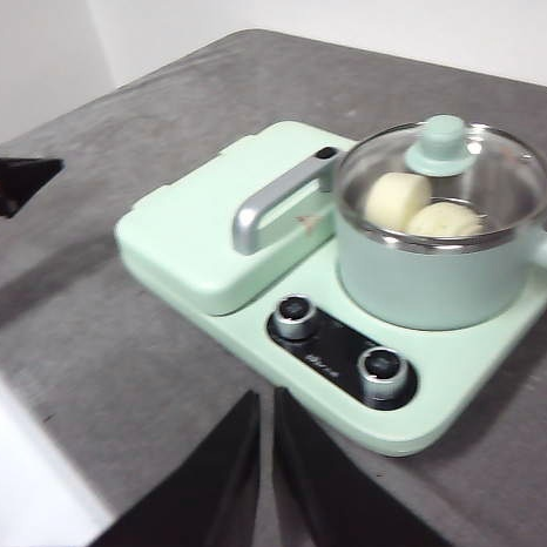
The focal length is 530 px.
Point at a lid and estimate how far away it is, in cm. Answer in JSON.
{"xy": [480, 184], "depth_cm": 41.6}
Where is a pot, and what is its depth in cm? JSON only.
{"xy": [427, 282], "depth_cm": 37.6}
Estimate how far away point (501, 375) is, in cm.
43.5
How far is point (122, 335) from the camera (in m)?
0.528
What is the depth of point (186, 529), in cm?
7.0
